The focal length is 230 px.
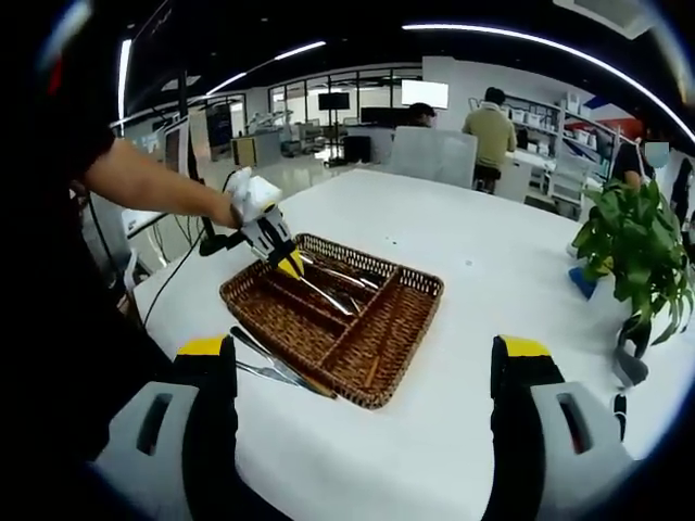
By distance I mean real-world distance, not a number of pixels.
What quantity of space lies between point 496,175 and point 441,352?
2231 mm

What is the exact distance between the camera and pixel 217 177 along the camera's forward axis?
167.65 inches

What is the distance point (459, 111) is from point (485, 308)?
5.81m

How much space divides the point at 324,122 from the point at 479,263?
656.0 cm

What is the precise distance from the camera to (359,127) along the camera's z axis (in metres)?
4.38

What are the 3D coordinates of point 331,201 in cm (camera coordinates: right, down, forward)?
(-10.3, -15.3, 85.1)

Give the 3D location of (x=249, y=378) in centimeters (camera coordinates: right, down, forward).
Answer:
(-17.0, 21.1, 28.0)

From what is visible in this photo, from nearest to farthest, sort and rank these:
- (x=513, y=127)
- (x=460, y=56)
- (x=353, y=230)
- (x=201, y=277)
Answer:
(x=201, y=277) → (x=353, y=230) → (x=513, y=127) → (x=460, y=56)

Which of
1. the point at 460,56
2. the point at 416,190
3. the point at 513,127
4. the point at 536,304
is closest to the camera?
the point at 536,304

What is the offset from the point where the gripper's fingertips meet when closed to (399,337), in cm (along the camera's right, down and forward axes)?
(5.4, 10.0, 22.3)

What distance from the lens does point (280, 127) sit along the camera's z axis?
16.225 feet

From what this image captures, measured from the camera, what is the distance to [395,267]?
1.440 feet

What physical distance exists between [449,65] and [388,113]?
2.15 m

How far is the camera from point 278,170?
14.325ft

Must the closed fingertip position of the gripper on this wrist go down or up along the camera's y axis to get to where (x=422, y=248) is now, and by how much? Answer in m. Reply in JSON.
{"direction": "up", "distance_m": 0.040}

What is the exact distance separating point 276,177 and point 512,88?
5.56 metres

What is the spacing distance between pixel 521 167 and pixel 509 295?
2560mm

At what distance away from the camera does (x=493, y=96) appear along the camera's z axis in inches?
66.47

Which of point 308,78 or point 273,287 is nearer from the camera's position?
point 273,287

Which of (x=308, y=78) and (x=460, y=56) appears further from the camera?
(x=308, y=78)

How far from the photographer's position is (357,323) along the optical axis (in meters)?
0.34

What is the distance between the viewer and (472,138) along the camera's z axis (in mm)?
945

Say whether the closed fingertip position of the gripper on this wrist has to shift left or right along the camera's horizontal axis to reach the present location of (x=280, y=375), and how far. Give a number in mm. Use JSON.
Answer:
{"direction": "left", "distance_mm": 131}

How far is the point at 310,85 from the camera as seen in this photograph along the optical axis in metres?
5.48

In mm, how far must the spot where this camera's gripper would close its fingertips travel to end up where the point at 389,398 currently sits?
199

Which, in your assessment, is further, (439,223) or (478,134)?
(478,134)

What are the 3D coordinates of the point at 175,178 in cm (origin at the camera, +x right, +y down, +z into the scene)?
(-31.8, -11.0, 29.2)
